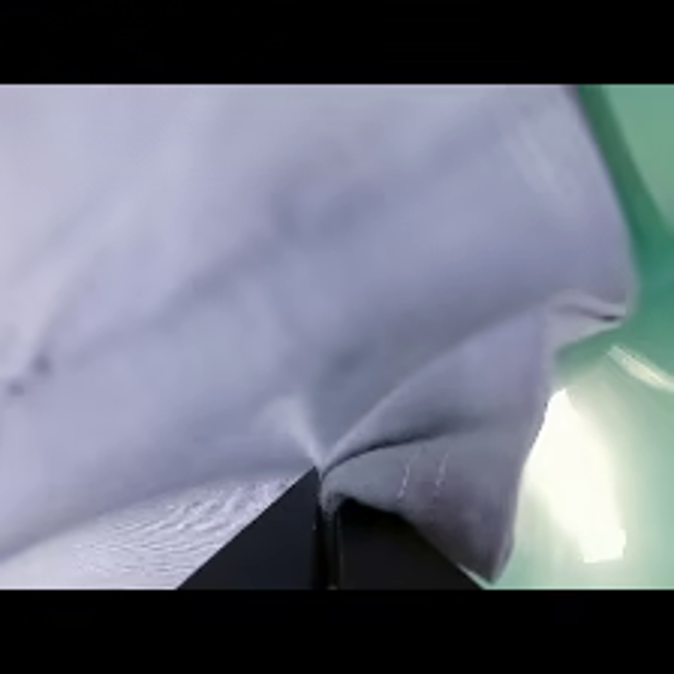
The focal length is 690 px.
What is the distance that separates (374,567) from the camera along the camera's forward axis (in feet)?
0.37

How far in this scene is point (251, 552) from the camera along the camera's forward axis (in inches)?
4.69

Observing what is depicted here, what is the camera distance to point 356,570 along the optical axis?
11.6 cm

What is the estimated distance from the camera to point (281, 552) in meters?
0.12
